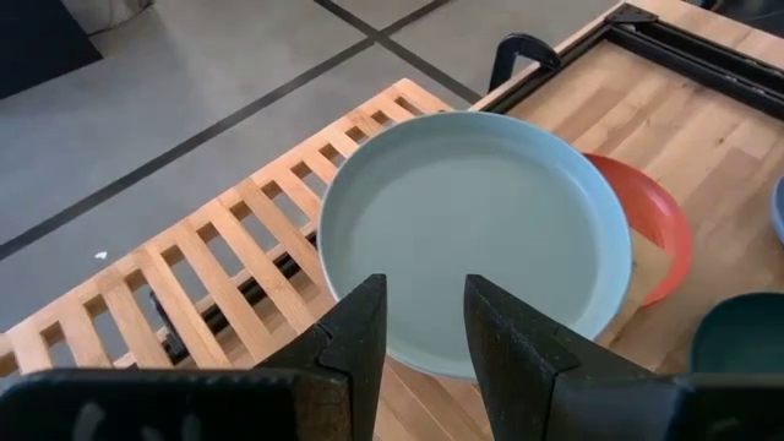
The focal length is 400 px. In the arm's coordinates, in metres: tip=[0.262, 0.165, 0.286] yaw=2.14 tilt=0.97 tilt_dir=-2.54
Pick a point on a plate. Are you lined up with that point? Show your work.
Plate: at (477, 239)
Going straight down, the gripper lands at: (427, 397)
Gap right in the image: about 0.037 m
Gap up in the image: about 0.093 m
Image right, in the arm's axes = (cos(yaw), sin(yaw)) = (cos(2.14), sin(2.14)) = (-0.539, 0.842)
Image up, in the arm's axes = (-sin(yaw), cos(yaw)) = (-0.842, -0.539)
Move = gap right * image right + gap up * image up = 0.037 * (-0.539, 0.842) + 0.093 * (-0.842, -0.539) = (-0.098, -0.019) m
Target = tip + move = (0.262, 0.165) + (-0.098, -0.019) = (0.164, 0.146) m
Length of the move = sqrt((-0.098)^2 + (-0.019)^2) = 0.100 m
Lined up (within 0.02 m)? 0.100 >= 0.02, so no
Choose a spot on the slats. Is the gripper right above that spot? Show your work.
Slats: at (210, 270)
Going straight down, the gripper lands at: (427, 397)
Gap right in the image: about -0.139 m
Gap up in the image: about 0.078 m
Image right, in the arm's axes = (cos(yaw), sin(yaw)) = (cos(2.14), sin(2.14)) = (-0.539, 0.842)
Image up, in the arm's axes = (-sin(yaw), cos(yaw)) = (-0.842, -0.539)
Move = gap right * image right + gap up * image up = -0.139 * (-0.539, 0.842) + 0.078 * (-0.842, -0.539) = (0.009, -0.159) m
Target = tip + move = (0.262, 0.165) + (0.009, -0.159) = (0.271, 0.006) m
Length of the move = sqrt(0.009^2 + (-0.159)^2) = 0.159 m
Lined up (within 0.02 m)? 0.159 >= 0.02, so no
